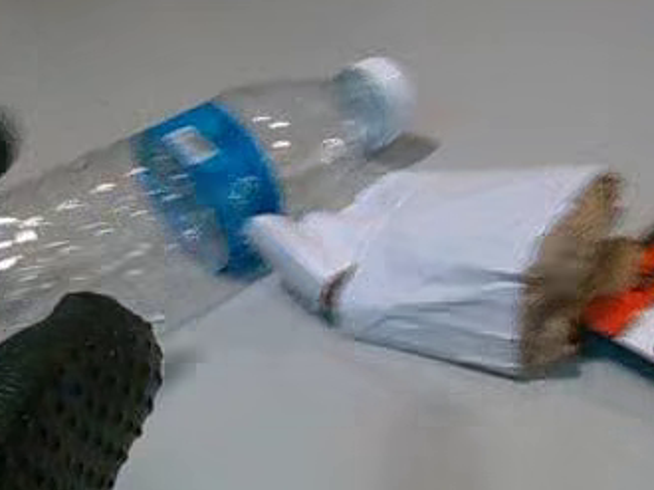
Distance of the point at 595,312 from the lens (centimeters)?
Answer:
18.9 cm
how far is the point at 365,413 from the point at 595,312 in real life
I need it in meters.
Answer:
0.061 m
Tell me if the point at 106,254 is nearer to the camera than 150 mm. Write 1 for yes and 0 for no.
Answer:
0
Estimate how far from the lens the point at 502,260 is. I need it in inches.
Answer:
7.4 in
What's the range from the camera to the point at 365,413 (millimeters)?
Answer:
195 mm
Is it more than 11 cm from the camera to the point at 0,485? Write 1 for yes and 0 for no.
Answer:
0
